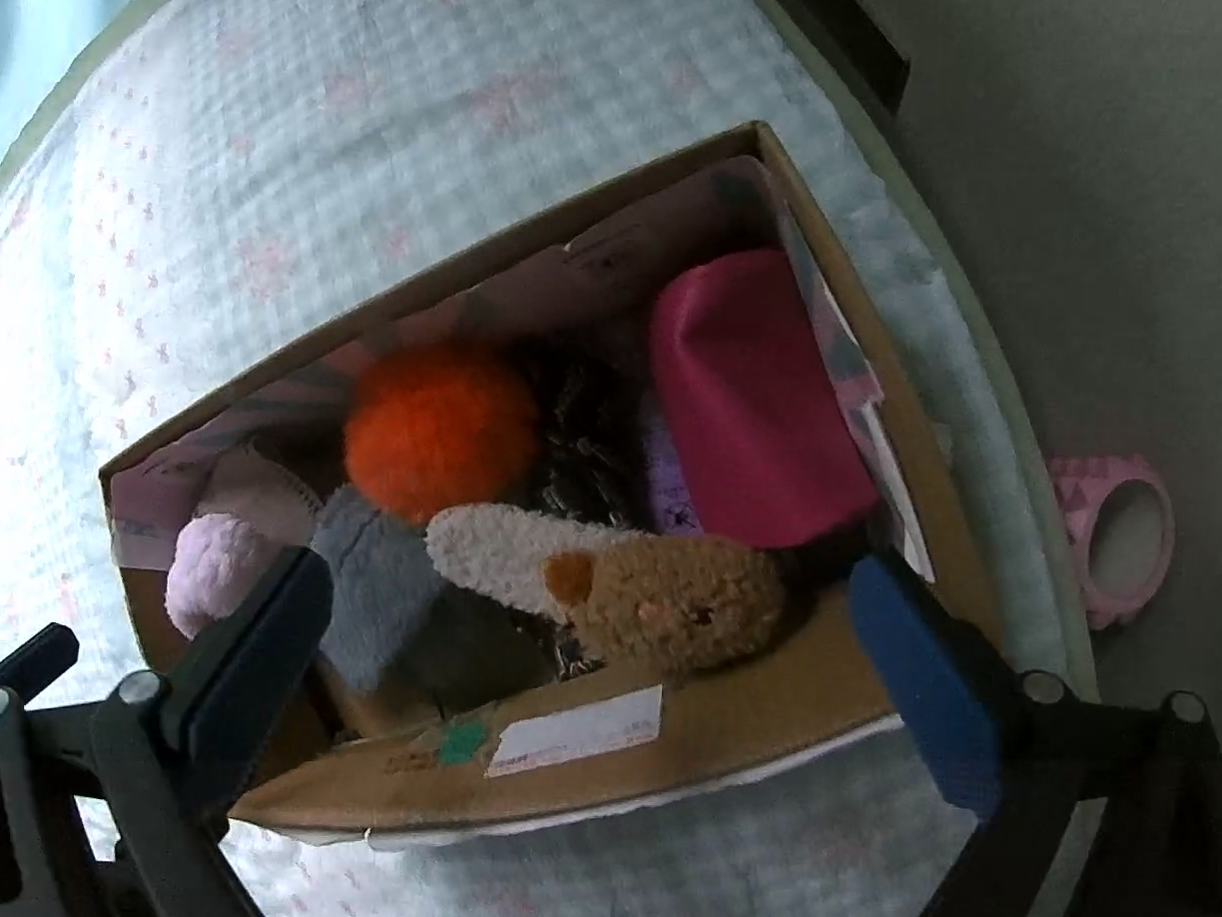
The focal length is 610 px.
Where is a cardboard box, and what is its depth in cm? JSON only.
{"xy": [686, 758], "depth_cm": 15.0}
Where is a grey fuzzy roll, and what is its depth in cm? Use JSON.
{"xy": [376, 598], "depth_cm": 21.0}
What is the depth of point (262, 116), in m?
0.344
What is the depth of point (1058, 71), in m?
0.247
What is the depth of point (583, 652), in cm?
23.5
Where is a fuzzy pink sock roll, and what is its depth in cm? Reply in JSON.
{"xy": [217, 568], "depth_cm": 20.6}
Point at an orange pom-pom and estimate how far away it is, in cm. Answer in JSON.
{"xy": [441, 429], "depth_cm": 20.3}
